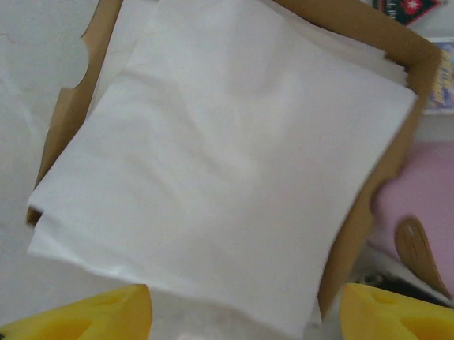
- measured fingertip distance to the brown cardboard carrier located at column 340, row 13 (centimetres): 20.8
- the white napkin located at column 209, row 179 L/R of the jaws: left
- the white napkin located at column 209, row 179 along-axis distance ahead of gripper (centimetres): 13.1
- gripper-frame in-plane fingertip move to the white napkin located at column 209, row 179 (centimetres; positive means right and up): (-2.4, -2.1)
